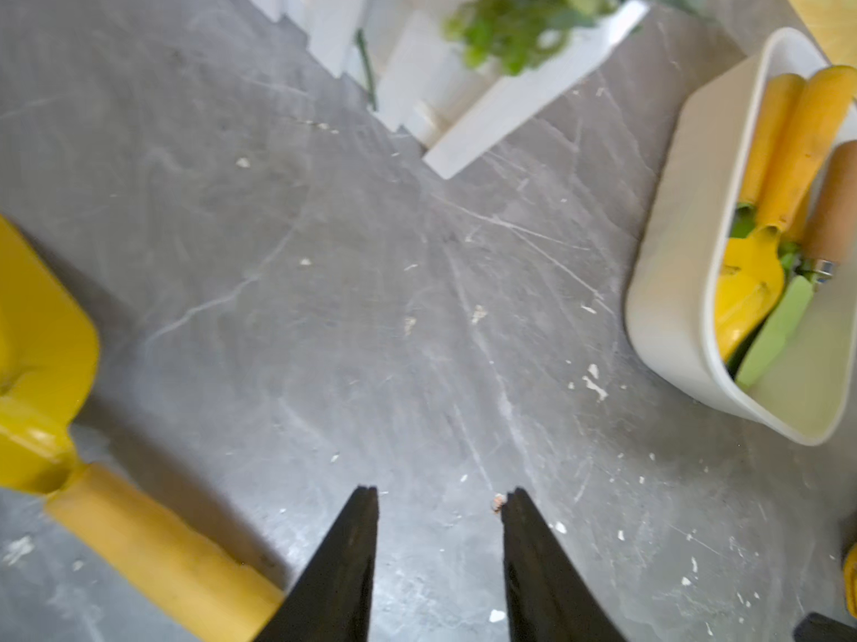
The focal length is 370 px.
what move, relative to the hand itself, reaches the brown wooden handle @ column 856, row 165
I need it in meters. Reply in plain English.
0.285 metres right, 0.050 metres up and 0.197 metres forward in the gripper frame.
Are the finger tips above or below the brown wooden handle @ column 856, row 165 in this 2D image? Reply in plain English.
In the 2D image, the finger tips are below the brown wooden handle @ column 856, row 165.
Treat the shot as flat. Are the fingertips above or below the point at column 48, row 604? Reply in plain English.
The fingertips appear above the point at column 48, row 604 in the shot.
